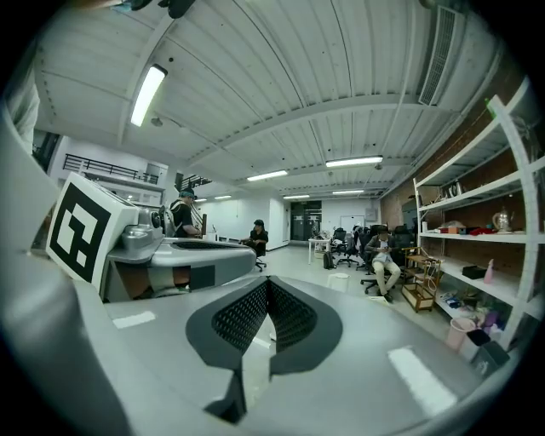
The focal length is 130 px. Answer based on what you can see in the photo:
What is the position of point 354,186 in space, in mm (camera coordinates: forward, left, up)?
(4517, -3343, 1167)

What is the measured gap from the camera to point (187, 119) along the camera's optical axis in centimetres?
171.5

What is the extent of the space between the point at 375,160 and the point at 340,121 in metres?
1.086

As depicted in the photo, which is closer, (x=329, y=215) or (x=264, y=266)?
(x=264, y=266)

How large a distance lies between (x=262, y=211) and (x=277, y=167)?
7.368ft

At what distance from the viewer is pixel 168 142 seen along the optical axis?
2.243 m

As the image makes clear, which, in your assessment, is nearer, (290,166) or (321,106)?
(321,106)

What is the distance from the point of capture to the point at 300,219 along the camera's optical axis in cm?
604.6

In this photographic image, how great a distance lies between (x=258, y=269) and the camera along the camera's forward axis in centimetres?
305.2

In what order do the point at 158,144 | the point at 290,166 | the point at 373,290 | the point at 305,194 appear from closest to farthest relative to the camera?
the point at 373,290, the point at 158,144, the point at 290,166, the point at 305,194

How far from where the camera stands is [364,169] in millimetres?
3255

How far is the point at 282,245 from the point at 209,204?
464.2 cm

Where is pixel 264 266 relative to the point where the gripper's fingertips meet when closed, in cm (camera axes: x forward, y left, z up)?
(322.1, 14.9, -133.1)

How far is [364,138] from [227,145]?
2.715 metres

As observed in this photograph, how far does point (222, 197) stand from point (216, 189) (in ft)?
1.845

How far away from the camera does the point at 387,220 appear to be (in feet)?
13.126

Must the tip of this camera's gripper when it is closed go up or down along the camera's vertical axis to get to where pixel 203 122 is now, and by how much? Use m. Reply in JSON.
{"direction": "up", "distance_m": 1.704}

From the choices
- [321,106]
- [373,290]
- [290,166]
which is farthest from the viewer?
[290,166]

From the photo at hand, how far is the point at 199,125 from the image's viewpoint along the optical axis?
1.912 meters

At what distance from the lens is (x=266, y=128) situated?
1.842m

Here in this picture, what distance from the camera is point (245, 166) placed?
3.680 m

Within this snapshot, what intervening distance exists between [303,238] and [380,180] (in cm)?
403.8

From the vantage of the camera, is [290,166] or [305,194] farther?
[305,194]

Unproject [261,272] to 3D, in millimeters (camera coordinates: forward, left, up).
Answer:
(2930, 199, -1351)

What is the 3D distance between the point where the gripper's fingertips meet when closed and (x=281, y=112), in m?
2.313

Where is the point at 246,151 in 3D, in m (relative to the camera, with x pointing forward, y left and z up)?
(2.875, 0.565, 1.541)

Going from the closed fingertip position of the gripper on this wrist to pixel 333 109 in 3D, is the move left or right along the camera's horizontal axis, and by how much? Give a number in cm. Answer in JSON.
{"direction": "right", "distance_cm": 84.2}
